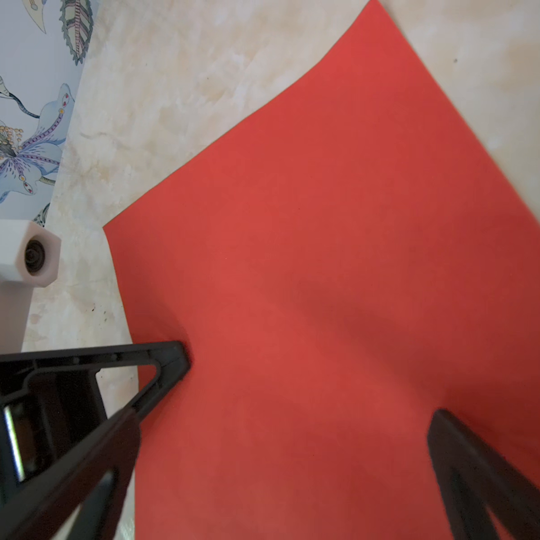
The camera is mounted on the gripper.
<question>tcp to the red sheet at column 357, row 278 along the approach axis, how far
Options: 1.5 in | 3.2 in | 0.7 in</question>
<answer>1.5 in</answer>
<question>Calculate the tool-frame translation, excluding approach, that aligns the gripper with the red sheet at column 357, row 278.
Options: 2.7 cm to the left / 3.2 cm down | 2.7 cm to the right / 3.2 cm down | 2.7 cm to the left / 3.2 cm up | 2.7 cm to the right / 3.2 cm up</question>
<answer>2.7 cm to the right / 3.2 cm up</answer>
